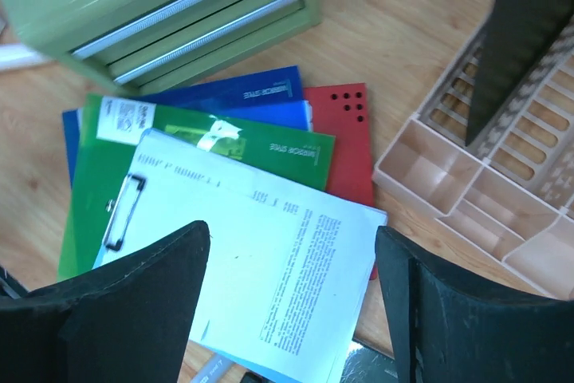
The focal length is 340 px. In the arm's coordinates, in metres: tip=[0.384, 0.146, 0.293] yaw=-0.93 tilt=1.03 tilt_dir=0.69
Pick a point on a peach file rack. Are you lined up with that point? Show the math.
Peach file rack: pixel (562, 246)
Going straight down, the gripper lands at: (320, 237)
Gap right in the image ≈ 0.260 m
Gap up in the image ≈ -0.013 m
Image right, in the arm's axes = (cos(yaw), sin(yaw)) = (cos(-0.93), sin(-0.93)) = (0.598, -0.802)
Image up, in the arm's axes = (-sin(yaw), cos(yaw)) = (0.802, 0.598)
Move = gap right × image right + gap up × image up = 0.260 × (0.598, -0.802) + (-0.013) × (0.802, 0.598) = (0.145, -0.216) m
Goal = tip + move = (0.384, 0.146) + (0.145, -0.216) = (0.529, -0.070) m
Length of the move = √(0.145² + (-0.216)²) = 0.260 m
Lined up (within 0.02 m)? 0.260 ≥ 0.02, so no
